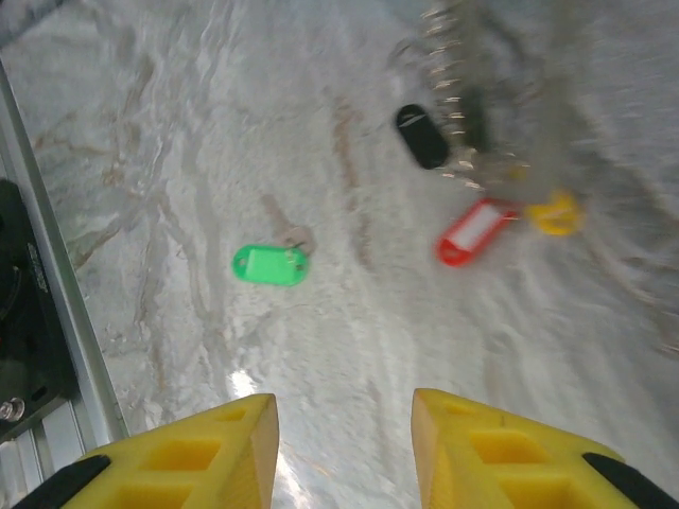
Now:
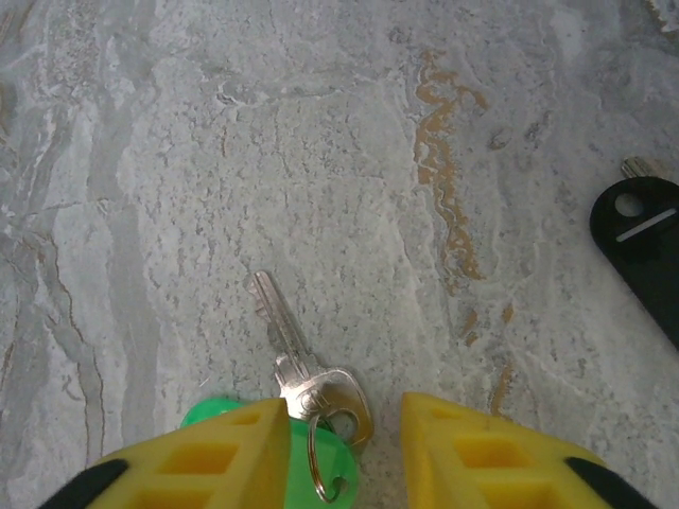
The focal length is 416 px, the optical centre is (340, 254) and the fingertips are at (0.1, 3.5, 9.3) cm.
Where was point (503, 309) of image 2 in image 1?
[365, 197]
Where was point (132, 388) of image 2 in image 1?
[209, 250]
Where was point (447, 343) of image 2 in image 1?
[342, 213]
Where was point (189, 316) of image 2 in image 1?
[234, 217]
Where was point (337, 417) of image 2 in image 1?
[300, 244]
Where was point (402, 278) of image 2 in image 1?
[326, 190]
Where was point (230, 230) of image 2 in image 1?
[252, 180]
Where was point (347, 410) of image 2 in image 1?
[304, 241]
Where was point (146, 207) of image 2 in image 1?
[212, 175]
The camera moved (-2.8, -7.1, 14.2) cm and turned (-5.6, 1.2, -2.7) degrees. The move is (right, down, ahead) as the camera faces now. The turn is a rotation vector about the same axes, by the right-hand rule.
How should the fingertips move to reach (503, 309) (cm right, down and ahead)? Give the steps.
In image 1: (365, 197)
Lens distortion: small
Corrected for the turn = (365, 197) rotated by (5.6, -1.2, 2.7) degrees = (360, 156)
Shift in y = 156 - 309 = -153 px
Pixels from centre = 156 - 254 = -98 px
Depth = (focal length * move down - pixels from centre * move ahead) / shift = (416 * (-7.1) - (-98) * 14.2) / (-153) = (-2953.6 - (-1391.6)) / (-153) = -1562 / (-153) = 10.2 cm
Right of the camera = (x - centre x) * depth / focal length = (503 - 340) * 10.2 / 416 = 4.0 cm
Down from the camera = (y - centre y) * depth / focal length = (309 - 254) * 10.2 / 416 = 1.3 cm
From the fingertips = (right, down, depth) - fingertips = (4.0, 1.3, 10.2) - (0.1, 3.5, 9.3) = (3.9, -2.2, 0.9) cm
Between the fingers? no
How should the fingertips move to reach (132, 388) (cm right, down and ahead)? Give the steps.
In image 1: (209, 250)
Lens distortion: small
Corrected for the turn = (209, 250) rotated by (5.6, -1.2, 2.7) degrees = (200, 203)
Shift in y = 203 - 388 = -185 px
Pixels from centre = 203 - 254 = -51 px
Depth = (focal length * move down - pixels from centre * move ahead) / shift = (416 * (-7.1) - (-51) * 14.2) / (-185) = (-2953.6 - (-724.2)) / (-185) = -2229.4 / (-185) = 12.1 cm
Right of the camera = (x - centre x) * depth / focal length = (132 - 340) * 12.1 / 416 = -6.0 cm
Down from the camera = (y - centre y) * depth / focal length = (388 - 254) * 12.1 / 416 = 3.9 cm
From the fingertips = (right, down, depth) - fingertips = (-6.0, 3.9, 12.1) - (0.1, 3.5, 9.3) = (-6.1, 0.4, 2.8) cm
Between the fingers? no
